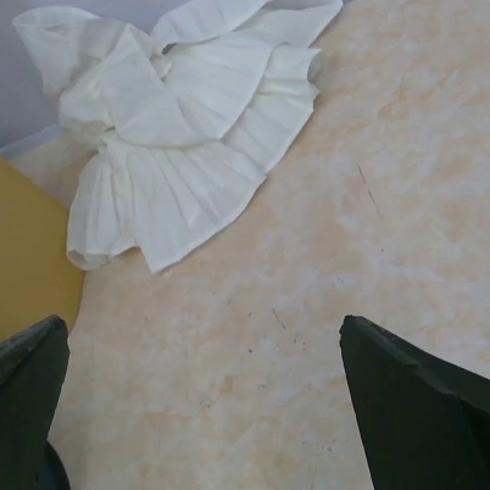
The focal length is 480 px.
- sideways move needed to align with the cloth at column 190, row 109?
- 1.0 in left.
